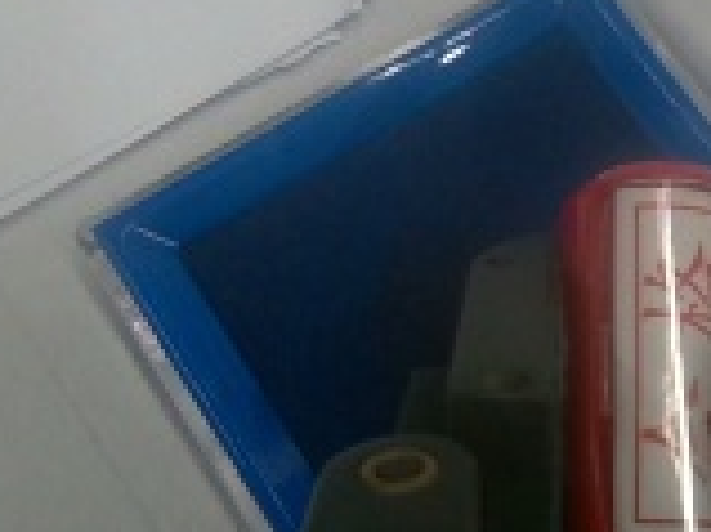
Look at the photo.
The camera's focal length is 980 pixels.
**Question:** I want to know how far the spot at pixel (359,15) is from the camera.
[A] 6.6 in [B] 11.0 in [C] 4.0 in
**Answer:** A

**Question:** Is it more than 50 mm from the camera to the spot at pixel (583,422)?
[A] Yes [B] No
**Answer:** A

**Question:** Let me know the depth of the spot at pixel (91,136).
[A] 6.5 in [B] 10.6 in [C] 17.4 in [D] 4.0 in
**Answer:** A

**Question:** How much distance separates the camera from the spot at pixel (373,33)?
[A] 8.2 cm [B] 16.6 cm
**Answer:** B

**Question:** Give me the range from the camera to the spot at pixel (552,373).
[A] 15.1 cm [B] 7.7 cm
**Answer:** B

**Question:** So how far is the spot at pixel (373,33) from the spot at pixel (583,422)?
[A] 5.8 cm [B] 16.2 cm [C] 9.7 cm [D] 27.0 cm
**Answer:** C

